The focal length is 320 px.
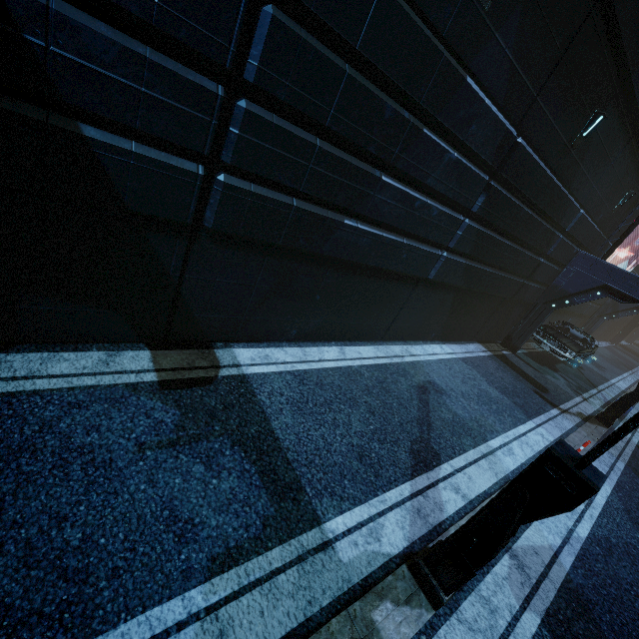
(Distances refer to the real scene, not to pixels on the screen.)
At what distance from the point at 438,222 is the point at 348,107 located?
358 cm

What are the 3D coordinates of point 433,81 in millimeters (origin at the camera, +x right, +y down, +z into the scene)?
(1799, -3747, 5027)

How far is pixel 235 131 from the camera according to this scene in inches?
159

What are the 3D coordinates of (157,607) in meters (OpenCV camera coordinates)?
(-1.46, 2.60, 2.88)

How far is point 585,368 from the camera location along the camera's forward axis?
60.5ft

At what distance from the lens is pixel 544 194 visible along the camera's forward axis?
8.86 m

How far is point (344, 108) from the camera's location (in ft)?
15.0

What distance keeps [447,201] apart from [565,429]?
8418 millimetres

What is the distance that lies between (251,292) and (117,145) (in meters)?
2.97

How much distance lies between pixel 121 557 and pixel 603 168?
1486cm

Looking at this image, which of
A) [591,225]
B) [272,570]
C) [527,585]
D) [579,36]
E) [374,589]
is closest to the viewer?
[272,570]

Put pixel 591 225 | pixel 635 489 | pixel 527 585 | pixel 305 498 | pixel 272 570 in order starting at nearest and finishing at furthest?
pixel 272 570 → pixel 305 498 → pixel 527 585 → pixel 635 489 → pixel 591 225

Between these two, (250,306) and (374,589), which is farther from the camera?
(250,306)

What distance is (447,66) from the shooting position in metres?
4.99

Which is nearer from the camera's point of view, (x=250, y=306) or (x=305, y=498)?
(x=305, y=498)

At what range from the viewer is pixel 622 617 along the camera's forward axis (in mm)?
4965

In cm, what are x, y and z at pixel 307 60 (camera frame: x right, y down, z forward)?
(-15, -321, 396)

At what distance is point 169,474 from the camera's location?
3869 millimetres

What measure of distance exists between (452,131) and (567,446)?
539 cm

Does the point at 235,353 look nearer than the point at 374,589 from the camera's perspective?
No

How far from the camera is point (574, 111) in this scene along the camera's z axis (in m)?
7.66

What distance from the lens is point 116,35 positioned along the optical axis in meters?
3.06

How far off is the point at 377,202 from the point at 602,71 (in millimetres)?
6560
